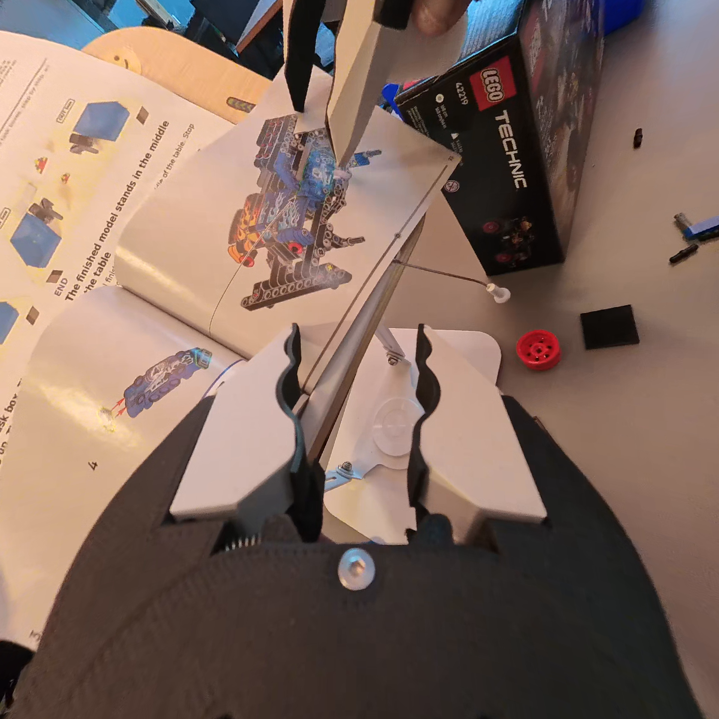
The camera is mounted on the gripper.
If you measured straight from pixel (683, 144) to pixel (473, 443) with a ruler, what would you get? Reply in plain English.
The direct distance between pixel (683, 144) and pixel (473, 443) works out to 0.361 m.
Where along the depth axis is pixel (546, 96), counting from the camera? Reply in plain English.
From where the picture was taken, pixel (546, 96) is about 0.184 m away.
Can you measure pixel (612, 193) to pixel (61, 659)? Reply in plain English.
Straight-line distance, pixel (612, 193) to pixel (61, 659): 0.407 m.
